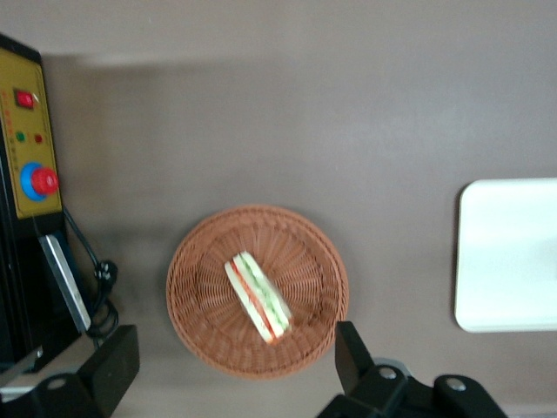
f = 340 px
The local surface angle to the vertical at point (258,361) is 44°.
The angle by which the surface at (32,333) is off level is 89°.
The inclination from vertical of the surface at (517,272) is 88°.
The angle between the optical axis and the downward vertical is 8°.
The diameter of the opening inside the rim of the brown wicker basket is 0.272m.
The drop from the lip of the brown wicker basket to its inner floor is 0.041m.
